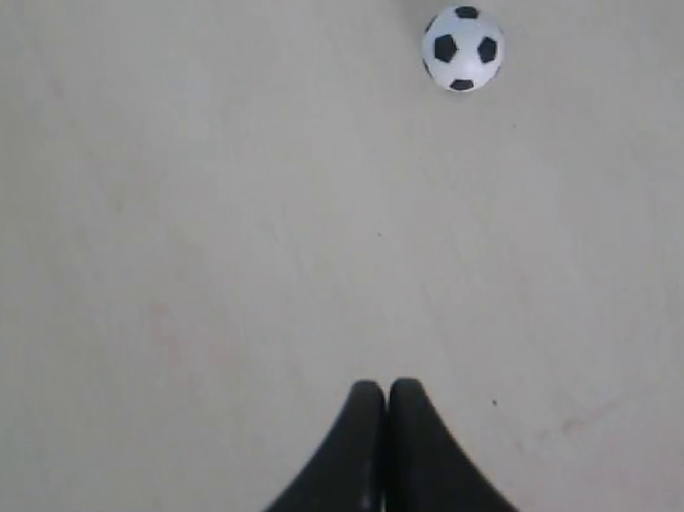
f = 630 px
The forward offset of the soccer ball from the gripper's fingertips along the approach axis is 16.8 centimetres.
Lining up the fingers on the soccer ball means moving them 3.1 centimetres to the right and 6.4 centimetres up.
